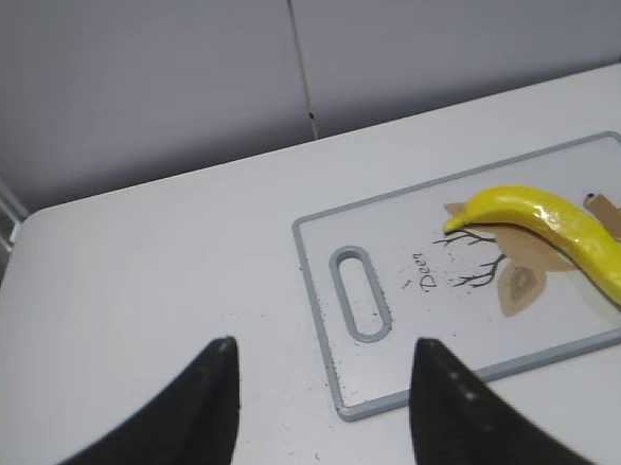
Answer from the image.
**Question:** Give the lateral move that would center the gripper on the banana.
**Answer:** right: 212 millimetres

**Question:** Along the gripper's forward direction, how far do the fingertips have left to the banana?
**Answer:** 334 millimetres

